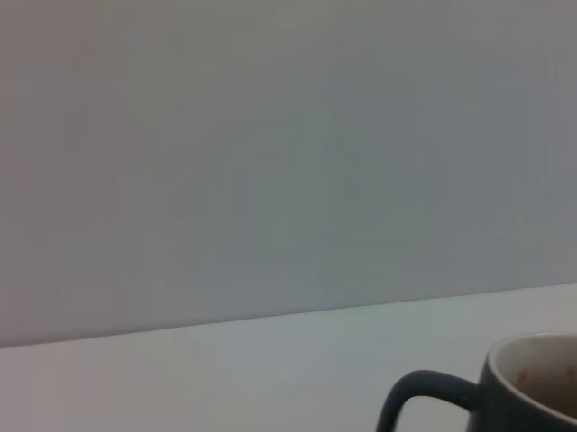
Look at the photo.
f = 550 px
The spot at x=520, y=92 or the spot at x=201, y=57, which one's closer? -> the spot at x=201, y=57
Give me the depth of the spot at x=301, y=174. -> 45.5 centimetres
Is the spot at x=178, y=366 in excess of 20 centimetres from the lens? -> yes
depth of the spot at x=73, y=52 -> 39.4 centimetres
